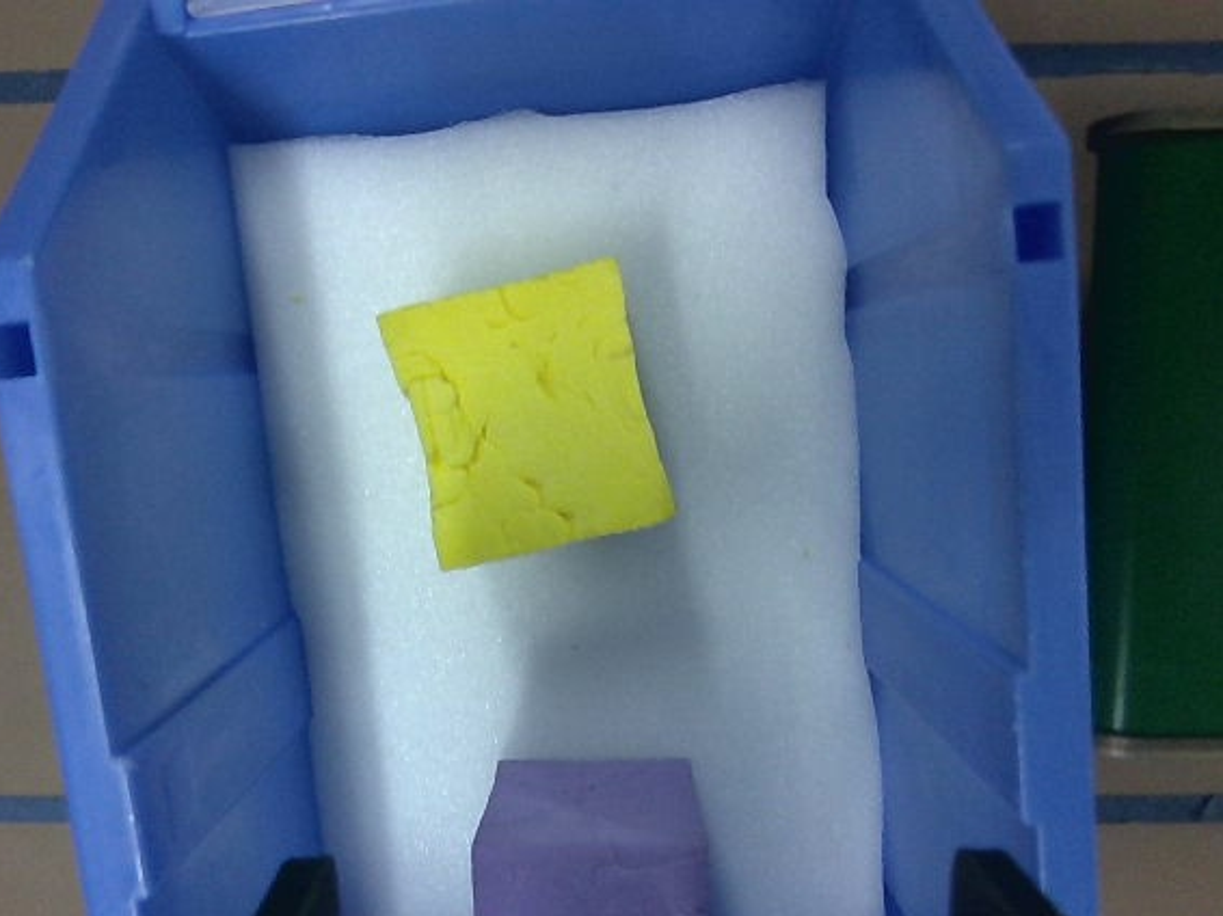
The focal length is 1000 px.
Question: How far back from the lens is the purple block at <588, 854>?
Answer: About 24.6cm from the camera.

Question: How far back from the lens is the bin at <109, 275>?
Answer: About 21.6cm from the camera.

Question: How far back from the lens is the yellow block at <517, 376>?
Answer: About 23.3cm from the camera.

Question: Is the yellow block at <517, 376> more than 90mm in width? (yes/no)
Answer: No

